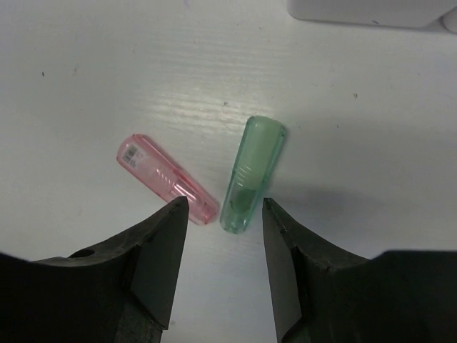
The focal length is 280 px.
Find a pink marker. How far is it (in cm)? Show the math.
Location: (140, 155)
Edge pixels: (123, 141), (214, 218)
Span in the image = sqrt((214 - 123)**2 + (218 - 141)**2) = 119 px
Real span ~ 8.6 cm
Distance from the camera = focal length * real span / span in the image = 280 * 8.6 / 119 = 20.2 cm
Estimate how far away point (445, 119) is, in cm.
17.8
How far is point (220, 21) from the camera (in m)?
0.19
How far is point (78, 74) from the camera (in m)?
0.21
